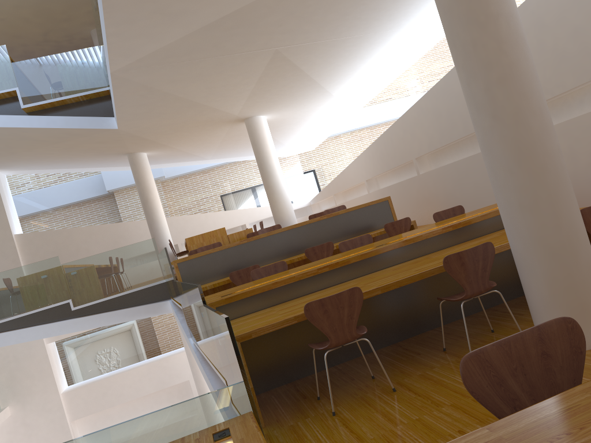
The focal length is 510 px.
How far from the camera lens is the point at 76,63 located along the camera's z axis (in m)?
9.07

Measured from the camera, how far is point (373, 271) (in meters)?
4.27

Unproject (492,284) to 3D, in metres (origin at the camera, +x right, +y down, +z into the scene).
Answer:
(1.34, 0.43, 3.49)

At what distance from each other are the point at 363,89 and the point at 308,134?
11.2ft

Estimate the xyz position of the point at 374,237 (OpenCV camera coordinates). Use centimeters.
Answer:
(111, 23, 724)

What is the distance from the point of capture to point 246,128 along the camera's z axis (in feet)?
35.6

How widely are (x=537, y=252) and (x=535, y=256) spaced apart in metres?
0.03

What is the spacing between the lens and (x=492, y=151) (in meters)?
3.05

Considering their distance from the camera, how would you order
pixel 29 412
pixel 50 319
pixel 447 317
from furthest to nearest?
pixel 29 412 → pixel 50 319 → pixel 447 317

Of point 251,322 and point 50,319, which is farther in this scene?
point 50,319

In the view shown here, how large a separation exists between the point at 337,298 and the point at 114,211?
11.5 metres

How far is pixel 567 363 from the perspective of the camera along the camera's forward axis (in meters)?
1.41

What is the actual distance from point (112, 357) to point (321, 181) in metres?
7.06

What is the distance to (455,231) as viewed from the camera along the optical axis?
14.6 ft

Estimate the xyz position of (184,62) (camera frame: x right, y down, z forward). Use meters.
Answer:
(-1.35, -1.94, 6.24)

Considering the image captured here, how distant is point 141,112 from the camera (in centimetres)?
819

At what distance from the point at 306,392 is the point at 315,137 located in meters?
9.60

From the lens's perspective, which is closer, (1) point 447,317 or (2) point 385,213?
(1) point 447,317

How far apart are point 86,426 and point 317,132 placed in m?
9.48

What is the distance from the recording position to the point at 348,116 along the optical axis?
10308 mm

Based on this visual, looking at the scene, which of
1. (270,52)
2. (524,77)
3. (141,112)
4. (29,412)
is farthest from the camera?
(29,412)

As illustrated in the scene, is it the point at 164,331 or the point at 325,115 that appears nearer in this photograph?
the point at 325,115

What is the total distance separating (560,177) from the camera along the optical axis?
2934 millimetres
